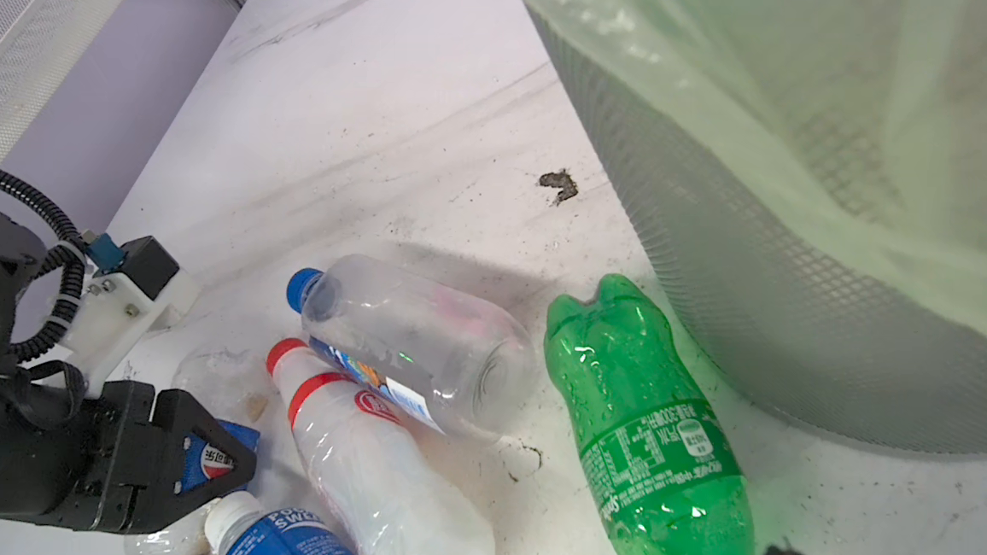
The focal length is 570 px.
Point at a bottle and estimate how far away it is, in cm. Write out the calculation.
Position in the image: (657, 462)
Edge pixels: (605, 526), (740, 471)
Apparent size = sqrt((740 - 605)^2 + (526 - 471)^2) = 146 px
True size: about 5.5 cm
Depth = focal length * true size / apparent size = 570 * 5.5 / 146 = 21.5 cm
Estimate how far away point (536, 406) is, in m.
0.318
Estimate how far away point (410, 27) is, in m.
0.561
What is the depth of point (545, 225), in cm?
37.5
